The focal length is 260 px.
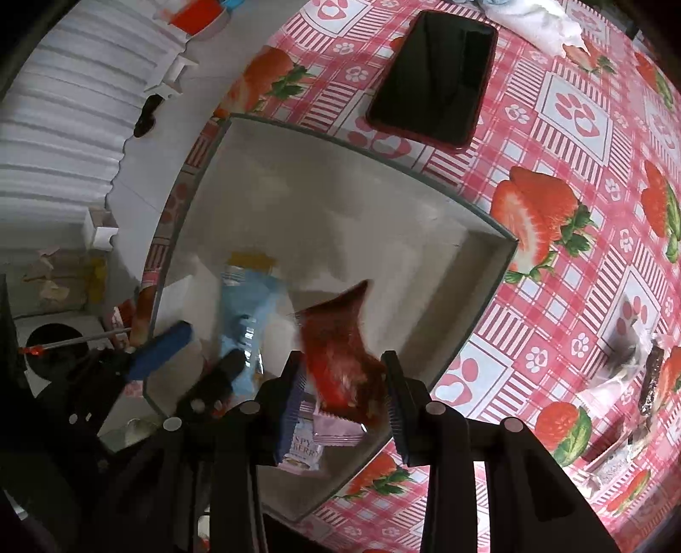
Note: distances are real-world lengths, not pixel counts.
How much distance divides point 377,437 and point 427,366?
0.060m

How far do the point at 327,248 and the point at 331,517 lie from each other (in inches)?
10.50

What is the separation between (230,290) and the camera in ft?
0.562

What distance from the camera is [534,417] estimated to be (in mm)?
143

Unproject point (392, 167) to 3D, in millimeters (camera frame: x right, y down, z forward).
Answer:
(28, -67, 131)

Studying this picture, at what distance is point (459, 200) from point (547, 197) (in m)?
0.081

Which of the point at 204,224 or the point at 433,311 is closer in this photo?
the point at 433,311

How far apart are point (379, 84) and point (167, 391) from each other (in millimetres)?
354

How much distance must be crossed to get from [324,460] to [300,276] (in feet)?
0.489

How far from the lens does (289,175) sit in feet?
0.582

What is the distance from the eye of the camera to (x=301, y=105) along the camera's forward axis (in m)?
0.177

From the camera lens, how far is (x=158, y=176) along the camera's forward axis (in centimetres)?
100.1

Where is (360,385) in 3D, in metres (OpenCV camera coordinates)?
(0.007, 0.036, 0.096)

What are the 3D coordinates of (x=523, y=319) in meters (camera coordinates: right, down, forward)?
(0.121, 0.020, 0.145)

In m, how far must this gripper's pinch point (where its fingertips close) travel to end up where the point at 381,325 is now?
0.049

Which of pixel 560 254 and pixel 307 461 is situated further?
pixel 307 461

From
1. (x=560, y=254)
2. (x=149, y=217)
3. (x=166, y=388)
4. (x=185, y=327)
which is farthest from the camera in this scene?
(x=149, y=217)

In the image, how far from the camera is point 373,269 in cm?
16.8

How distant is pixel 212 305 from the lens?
206mm

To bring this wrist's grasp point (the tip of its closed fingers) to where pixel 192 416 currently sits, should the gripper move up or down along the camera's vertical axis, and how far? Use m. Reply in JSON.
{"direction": "down", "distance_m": 0.022}

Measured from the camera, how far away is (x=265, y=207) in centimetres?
18.5

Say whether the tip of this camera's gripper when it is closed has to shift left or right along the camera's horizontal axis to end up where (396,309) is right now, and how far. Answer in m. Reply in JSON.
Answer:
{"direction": "right", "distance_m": 0.033}

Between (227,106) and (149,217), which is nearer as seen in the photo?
(227,106)

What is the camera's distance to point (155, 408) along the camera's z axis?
21.3 centimetres

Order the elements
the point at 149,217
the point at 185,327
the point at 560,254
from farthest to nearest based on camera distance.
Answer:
the point at 149,217
the point at 185,327
the point at 560,254

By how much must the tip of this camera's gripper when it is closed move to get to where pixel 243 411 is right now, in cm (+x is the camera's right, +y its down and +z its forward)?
(-3.2, 0.2, -5.6)

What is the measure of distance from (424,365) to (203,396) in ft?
0.428
